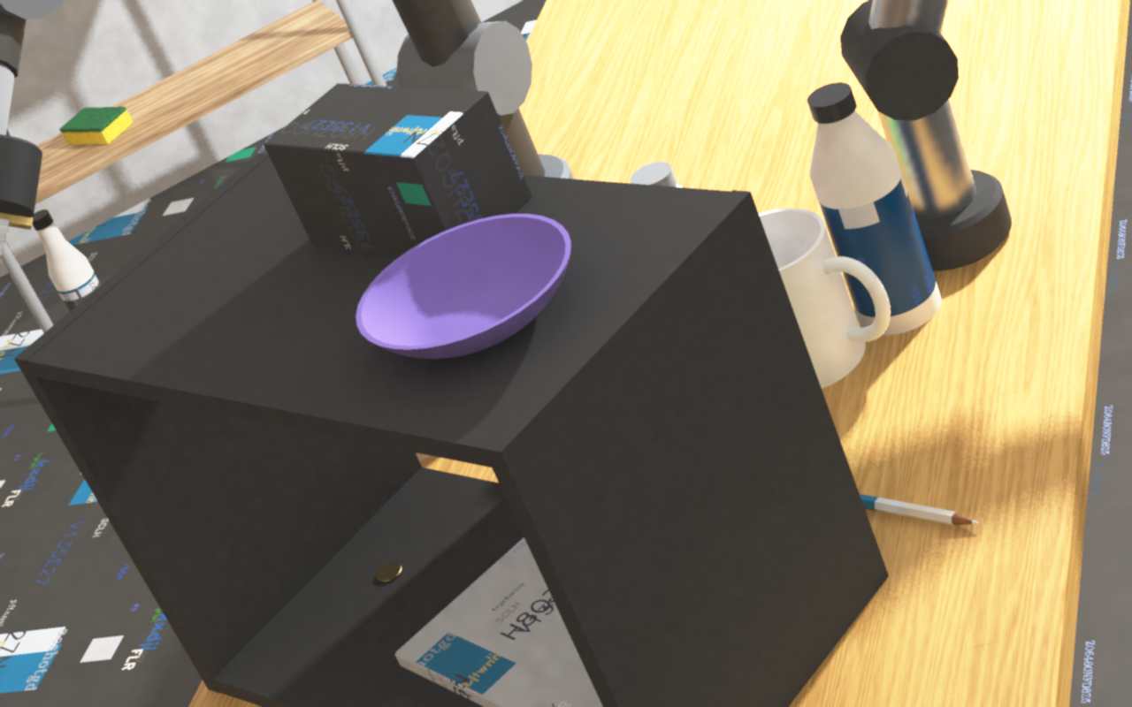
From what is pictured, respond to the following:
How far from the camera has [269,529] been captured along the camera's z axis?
1488mm

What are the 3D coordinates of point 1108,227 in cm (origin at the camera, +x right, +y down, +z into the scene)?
(38.4, -8.9, 159.5)

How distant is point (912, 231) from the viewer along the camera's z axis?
1508mm

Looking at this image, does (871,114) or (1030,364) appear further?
(871,114)

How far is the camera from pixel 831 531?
4.214 ft

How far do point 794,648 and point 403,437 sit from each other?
0.937 feet

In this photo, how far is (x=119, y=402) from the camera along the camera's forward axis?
138.6 centimetres

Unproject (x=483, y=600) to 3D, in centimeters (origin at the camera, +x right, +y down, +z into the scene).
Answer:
(-5.2, 15.5, 141.5)

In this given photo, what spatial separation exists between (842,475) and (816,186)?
0.274 m

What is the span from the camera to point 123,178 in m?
3.776

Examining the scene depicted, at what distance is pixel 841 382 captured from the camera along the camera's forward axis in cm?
151.3

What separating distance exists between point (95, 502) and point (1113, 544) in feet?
4.647

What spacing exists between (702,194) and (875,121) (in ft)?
2.012

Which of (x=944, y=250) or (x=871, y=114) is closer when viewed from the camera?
(x=944, y=250)

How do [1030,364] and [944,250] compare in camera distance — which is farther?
[944,250]

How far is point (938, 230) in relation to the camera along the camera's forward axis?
1560 millimetres

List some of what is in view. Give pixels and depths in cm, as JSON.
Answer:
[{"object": "bottle", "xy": [869, 211], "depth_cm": 148.5}, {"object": "coin", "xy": [388, 573], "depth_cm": 149.1}]

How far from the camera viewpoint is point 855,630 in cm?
130.5
